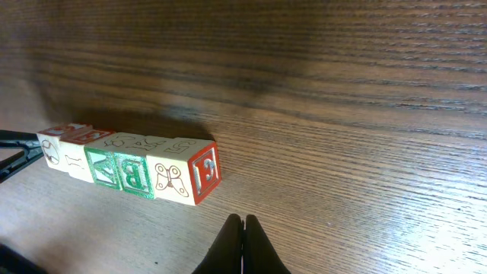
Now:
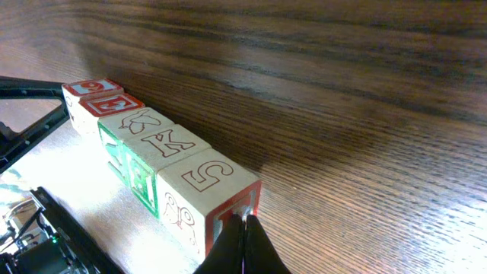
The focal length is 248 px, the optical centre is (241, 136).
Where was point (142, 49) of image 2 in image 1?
[89, 82]
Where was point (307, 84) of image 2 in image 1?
[199, 98]
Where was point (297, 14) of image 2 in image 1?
[187, 58]
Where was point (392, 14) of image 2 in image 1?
[229, 59]
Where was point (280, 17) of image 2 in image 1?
[178, 60]
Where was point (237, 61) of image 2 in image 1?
[157, 87]
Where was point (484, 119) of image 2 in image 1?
[276, 108]
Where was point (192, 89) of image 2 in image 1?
[130, 108]
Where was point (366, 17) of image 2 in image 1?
[219, 60]
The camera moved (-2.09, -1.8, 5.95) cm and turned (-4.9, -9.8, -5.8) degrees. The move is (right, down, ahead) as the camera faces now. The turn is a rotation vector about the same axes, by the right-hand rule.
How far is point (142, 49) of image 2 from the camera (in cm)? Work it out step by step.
Match in image 1: (89, 82)
Lens distortion: small
Corrected for the turn = (89, 82) rotated by (4.9, 9.8, 5.8) degrees = (146, 52)
Parallax in x = 146 − 142 = 4 px, too small to triangulate
Depth by eye ≈ 14.4 cm
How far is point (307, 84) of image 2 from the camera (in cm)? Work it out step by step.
Match in image 1: (199, 98)
Lens distortion: small
Corrected for the turn = (199, 98) rotated by (4.9, 9.8, 5.8) degrees = (247, 75)
Parallax in x = 247 − 307 = -60 px
Pixels from centre = 247 − 241 = 6 px
Depth = (focal length × move right − pixels from centre × move ahead) ÷ parallax = (248 × (-2.09) − 6 × 5.95) ÷ (-60) = (-518.32 − 35.7) ÷ (-60) = -554.02 ÷ (-60) = 9.2 cm
